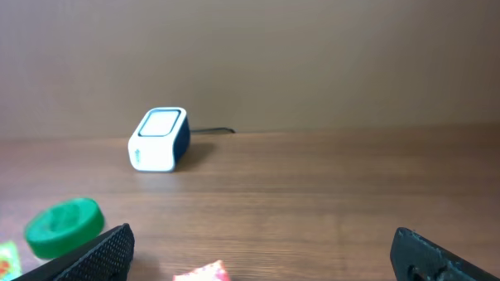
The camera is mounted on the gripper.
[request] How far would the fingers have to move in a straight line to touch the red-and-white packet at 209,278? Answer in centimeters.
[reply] Close to 19.6 cm.
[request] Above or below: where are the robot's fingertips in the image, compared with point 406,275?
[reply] The robot's fingertips appear above point 406,275 in the image.
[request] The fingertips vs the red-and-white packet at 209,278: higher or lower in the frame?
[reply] The fingertips are higher in the frame.
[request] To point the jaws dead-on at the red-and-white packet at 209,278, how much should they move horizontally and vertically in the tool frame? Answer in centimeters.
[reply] Move the gripper 5.2 cm to the left and 15.7 cm down.
